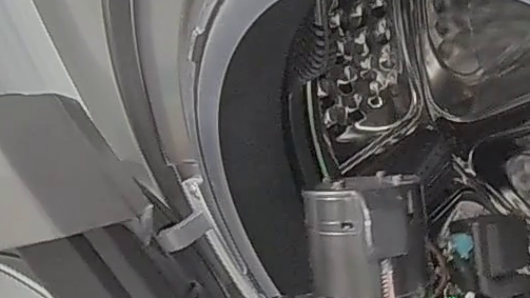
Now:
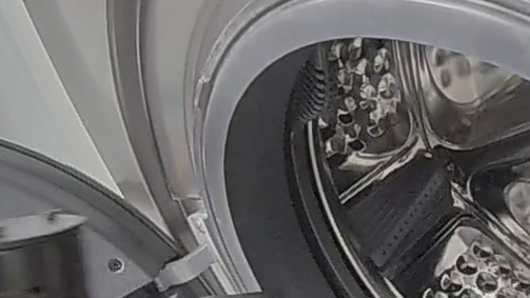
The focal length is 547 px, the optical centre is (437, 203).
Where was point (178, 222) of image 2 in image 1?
[173, 188]
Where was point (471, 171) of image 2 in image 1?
[473, 143]
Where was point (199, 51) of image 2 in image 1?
[194, 1]
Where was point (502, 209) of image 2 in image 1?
[504, 183]
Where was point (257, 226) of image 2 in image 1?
[254, 196]
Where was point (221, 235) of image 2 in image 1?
[217, 200]
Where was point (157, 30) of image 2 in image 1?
out of view
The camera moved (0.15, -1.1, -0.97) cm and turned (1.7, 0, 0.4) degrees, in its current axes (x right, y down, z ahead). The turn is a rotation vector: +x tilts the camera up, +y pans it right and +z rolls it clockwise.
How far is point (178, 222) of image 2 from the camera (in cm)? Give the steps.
In image 1: (173, 188)
Lens distortion: too large to triangulate
Depth: about 35.0 cm
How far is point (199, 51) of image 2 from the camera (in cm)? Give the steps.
In image 1: (194, 1)
Lens distortion: too large to triangulate
Depth: about 23.1 cm
